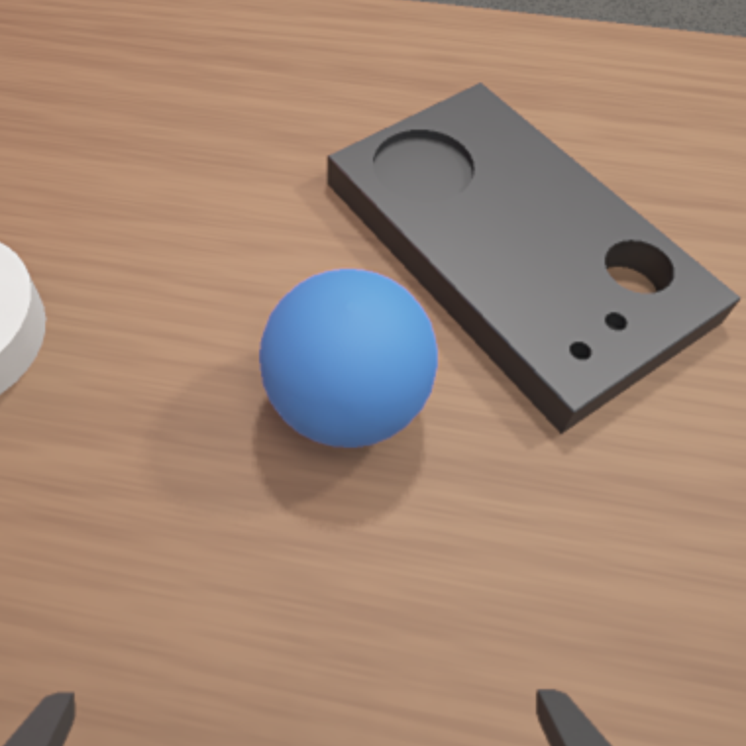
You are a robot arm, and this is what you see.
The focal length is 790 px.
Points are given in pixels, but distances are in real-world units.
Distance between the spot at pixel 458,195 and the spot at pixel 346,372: 115 mm
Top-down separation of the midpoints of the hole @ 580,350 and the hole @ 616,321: 19 mm
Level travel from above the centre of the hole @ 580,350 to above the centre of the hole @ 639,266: 46 mm
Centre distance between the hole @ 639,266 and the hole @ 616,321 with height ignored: 28 mm
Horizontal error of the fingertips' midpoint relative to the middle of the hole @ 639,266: 200 mm
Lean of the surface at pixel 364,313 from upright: 82 deg
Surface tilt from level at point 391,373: 48 deg
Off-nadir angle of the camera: 31 deg
